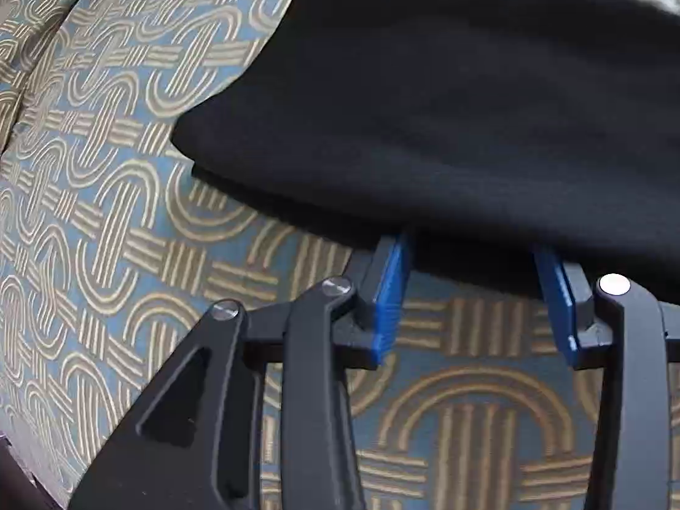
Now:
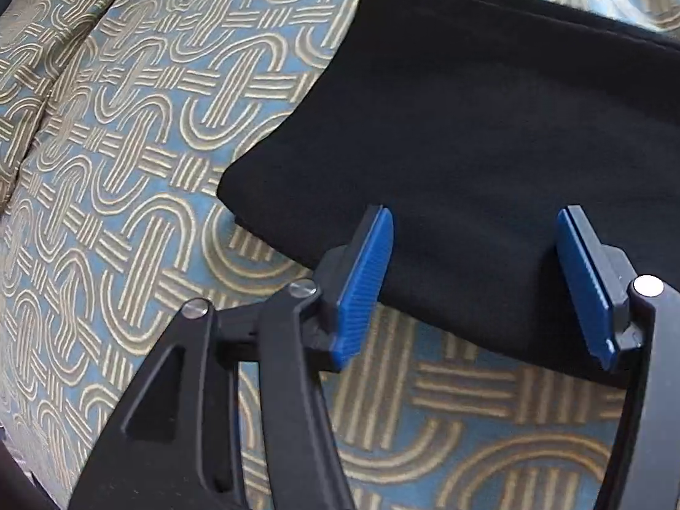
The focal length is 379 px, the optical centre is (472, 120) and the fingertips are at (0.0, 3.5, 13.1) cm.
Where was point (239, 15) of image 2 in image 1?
out of view
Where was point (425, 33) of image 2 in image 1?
out of view
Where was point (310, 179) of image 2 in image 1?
[255, 129]
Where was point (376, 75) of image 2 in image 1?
[323, 35]
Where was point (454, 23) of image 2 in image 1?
out of view
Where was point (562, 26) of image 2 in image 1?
out of view
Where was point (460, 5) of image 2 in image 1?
out of view
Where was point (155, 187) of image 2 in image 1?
[123, 156]
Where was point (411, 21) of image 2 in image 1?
out of view
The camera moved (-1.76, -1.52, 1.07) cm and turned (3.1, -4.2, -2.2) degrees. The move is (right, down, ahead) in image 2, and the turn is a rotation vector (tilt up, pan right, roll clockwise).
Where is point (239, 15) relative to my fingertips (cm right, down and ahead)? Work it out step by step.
In image 1: out of view, so can't triangulate
Depth ≈ 22.6 cm
Right of the camera ≈ -16.7 cm
Down from the camera ≈ -7.5 cm
From the fingertips = (right, down, depth) - fingertips = (-16.7, -7.5, 22.6) - (0.0, 3.5, 13.1) = (-16.7, -11.0, 9.5) cm
Between the fingers? no
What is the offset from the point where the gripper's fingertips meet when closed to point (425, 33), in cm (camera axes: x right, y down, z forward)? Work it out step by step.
In image 1: out of view, so can't triangulate
Depth ≈ 17.5 cm
Right of the camera = (x - centre x) · depth / focal length = (425 - 472) · 17.5 / 379 = -2.2 cm
Down from the camera = (y - centre y) · depth / focal length = (33 - 120) · 17.5 / 379 = -4.0 cm
From the fingertips = (right, down, depth) - fingertips = (-2.2, -4.0, 17.5) - (0.0, 3.5, 13.1) = (-2.2, -7.5, 4.4) cm
Between the fingers? no
